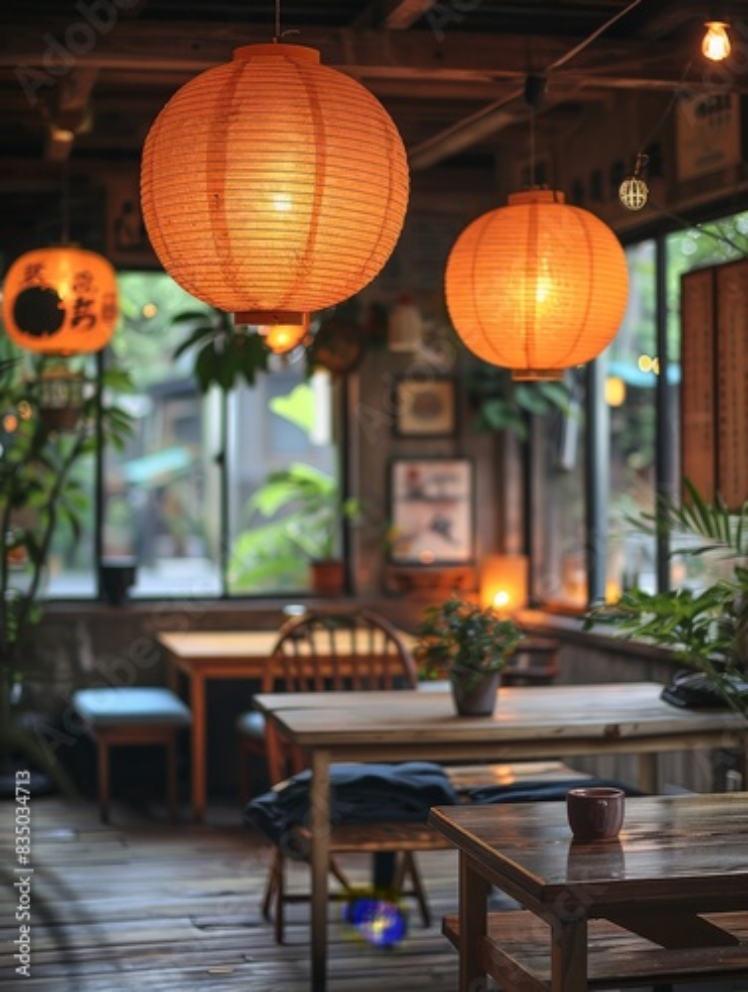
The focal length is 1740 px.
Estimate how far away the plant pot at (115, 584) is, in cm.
810.2
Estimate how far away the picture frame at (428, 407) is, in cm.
834.4
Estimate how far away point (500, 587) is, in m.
7.926
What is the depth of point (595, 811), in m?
3.404
